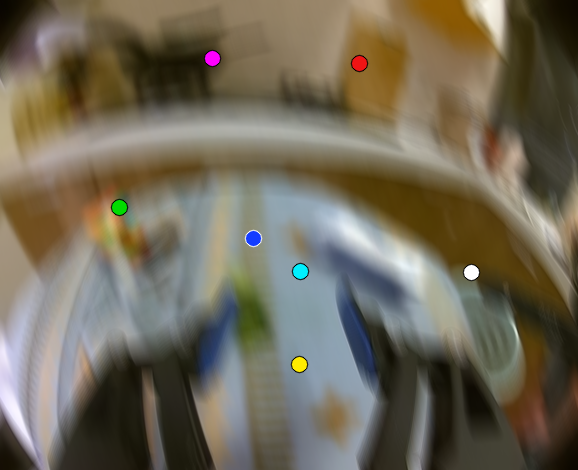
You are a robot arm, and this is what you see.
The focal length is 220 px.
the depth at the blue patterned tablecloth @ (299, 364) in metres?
0.166 meters.
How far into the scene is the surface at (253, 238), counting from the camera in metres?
0.269 meters.
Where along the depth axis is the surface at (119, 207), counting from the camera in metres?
0.196 meters.
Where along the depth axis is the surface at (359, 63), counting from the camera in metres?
0.684 meters.
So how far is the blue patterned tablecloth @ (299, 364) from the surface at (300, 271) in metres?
0.104 meters.
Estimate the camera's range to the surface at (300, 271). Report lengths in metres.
0.242 meters.
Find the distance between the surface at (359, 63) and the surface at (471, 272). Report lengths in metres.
0.935 meters.
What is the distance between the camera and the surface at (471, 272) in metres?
0.590 meters.
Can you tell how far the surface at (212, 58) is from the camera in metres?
0.388 meters.
